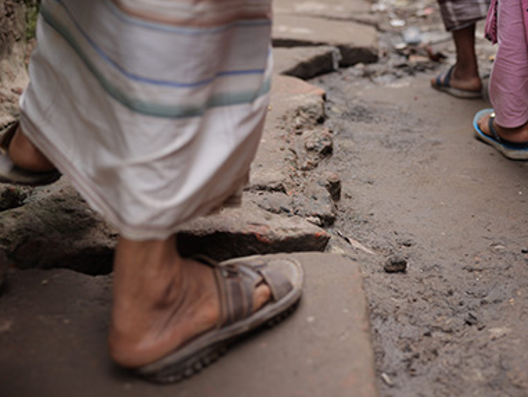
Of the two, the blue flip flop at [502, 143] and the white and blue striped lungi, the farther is the blue flip flop.
